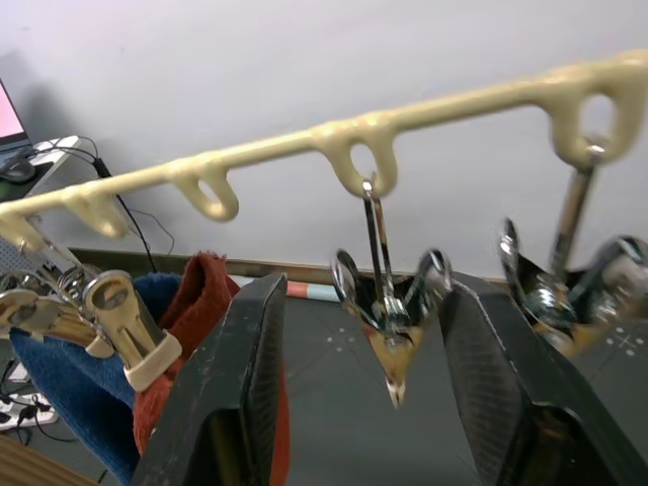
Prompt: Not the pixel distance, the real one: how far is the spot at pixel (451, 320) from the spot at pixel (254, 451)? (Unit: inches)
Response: 2.0

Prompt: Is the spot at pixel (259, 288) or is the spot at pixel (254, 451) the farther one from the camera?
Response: spot at pixel (259, 288)

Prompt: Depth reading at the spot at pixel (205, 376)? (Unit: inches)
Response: 2.5

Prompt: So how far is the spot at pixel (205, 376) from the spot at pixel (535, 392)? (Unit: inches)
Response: 2.1

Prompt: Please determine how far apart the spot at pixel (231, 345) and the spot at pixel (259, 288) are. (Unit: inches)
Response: 0.8

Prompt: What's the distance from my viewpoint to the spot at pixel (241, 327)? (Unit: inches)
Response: 2.9

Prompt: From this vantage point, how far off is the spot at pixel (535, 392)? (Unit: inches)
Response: 2.4

